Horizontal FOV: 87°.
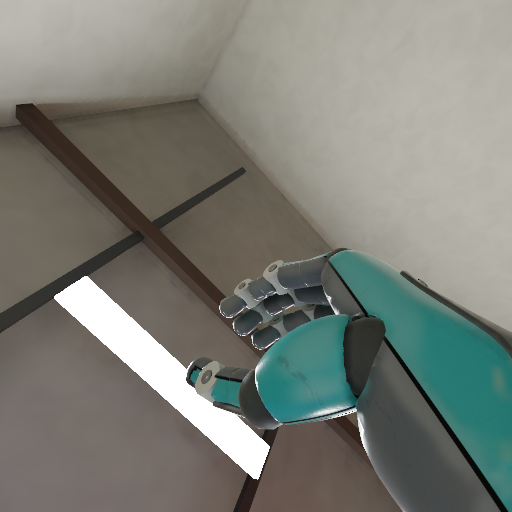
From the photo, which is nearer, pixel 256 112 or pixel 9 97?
pixel 9 97

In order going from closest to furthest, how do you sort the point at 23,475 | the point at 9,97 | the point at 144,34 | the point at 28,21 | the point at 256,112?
the point at 23,475 → the point at 28,21 → the point at 9,97 → the point at 144,34 → the point at 256,112

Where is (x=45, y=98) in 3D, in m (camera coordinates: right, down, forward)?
(-2.216, -1.658, 2.834)

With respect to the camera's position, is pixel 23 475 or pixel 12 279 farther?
pixel 12 279

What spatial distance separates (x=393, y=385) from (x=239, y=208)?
4.489 metres

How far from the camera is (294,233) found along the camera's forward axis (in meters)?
5.113

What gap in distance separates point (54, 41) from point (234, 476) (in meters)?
4.336

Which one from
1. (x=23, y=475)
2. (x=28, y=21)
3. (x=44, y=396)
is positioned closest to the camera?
(x=23, y=475)

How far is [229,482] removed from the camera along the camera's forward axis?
2.463 metres

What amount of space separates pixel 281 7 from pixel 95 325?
16.022 feet

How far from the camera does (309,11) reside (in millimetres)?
3863

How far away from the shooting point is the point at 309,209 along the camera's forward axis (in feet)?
17.959

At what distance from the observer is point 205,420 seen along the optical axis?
2226mm

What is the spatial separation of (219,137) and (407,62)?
123.47 inches

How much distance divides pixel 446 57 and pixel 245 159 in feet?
10.848

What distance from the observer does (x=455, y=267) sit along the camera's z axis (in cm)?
487.3

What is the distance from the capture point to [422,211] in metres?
4.617

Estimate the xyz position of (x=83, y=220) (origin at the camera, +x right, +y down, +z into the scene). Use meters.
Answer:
(-1.782, -0.367, 2.781)

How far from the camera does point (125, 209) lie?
2840mm

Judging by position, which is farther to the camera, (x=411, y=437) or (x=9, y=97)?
(x=9, y=97)

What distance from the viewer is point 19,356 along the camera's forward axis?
2009mm

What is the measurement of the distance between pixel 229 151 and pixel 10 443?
4.741 metres

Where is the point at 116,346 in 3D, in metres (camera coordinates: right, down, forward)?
(-1.081, 0.701, 2.086)
